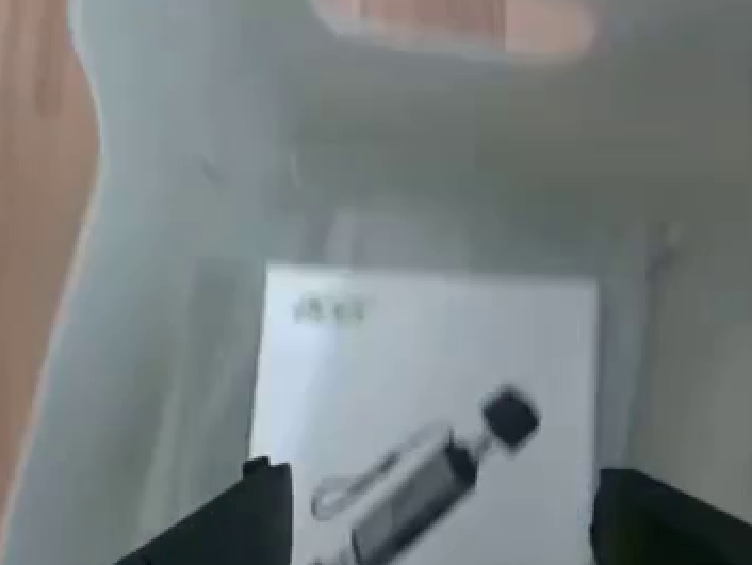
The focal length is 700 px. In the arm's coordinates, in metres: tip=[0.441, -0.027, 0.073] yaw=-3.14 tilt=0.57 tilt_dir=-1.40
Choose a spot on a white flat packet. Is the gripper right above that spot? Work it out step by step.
White flat packet: pixel (424, 485)
Spot straight below the gripper: (455, 498)
Gap right in the picture: about -0.007 m
Gap up in the picture: about 0.003 m
Picture right, in the arm's axes = (cos(yaw), sin(yaw)) = (cos(-3.14), sin(-3.14)) = (-1.000, -0.002)
Picture up, in the arm's axes = (-sin(yaw), cos(yaw)) = (0.002, -1.000)
Move = gap right * picture right + gap up * picture up = -0.007 * (-1.000, -0.002) + 0.003 * (0.002, -1.000) = (0.007, -0.003) m
Target = tip + move = (0.441, -0.027) + (0.007, -0.003) = (0.448, -0.030) m
Distance to move = sqrt(0.007^2 + (-0.003)^2) = 0.008 m
Lined up (within 0.02 m)? 0.008 < 0.02, so yes
